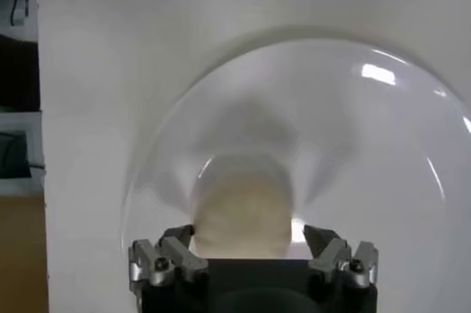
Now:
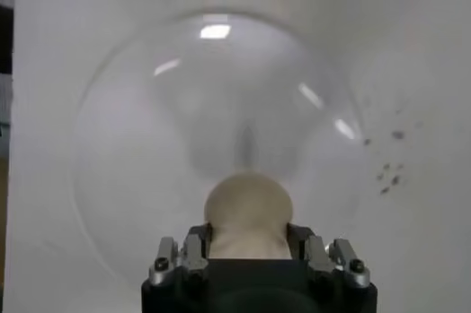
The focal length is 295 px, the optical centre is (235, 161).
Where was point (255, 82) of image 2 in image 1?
[350, 120]
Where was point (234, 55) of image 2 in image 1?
[321, 88]
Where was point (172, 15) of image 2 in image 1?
[233, 43]
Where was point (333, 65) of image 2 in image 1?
[448, 85]
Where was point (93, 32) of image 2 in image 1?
[135, 77]
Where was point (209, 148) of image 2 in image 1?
[296, 211]
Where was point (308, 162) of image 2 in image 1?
[426, 217]
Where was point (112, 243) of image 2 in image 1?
out of view
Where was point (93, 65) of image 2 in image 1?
[140, 118]
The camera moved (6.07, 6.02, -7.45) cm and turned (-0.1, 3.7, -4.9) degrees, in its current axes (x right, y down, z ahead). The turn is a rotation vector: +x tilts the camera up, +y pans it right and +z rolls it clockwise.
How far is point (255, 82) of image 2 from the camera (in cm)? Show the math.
In image 1: (350, 120)
Lens distortion: small
Without the rotation = (350, 120) rotated by (0.1, -3.7, 4.9) degrees = (332, 129)
Shift in x = 332 - 255 = 77 px
Pixels from centre = 332 - 235 = 97 px
Depth = (focal length * move right - pixels from centre * move ahead) / shift = (295 * 6.07 - 97 * (-7.45)) / 77 = (1790.65 - (-722.65)) / 77 = 2513.3 / 77 = 32.6 cm
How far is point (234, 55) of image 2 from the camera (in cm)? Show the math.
In image 1: (321, 88)
Lens distortion: small
Without the rotation = (321, 88) rotated by (0.1, -3.7, 4.9) degrees = (307, 95)
Shift in x = 307 - 234 = 73 px
Pixels from centre = 307 - 235 = 72 px
Depth = (focal length * move right - pixels from centre * move ahead) / shift = (295 * 6.07 - 72 * (-7.45)) / 73 = (1790.65 - (-536.4)) / 73 = 2327.05 / 73 = 31.9 cm
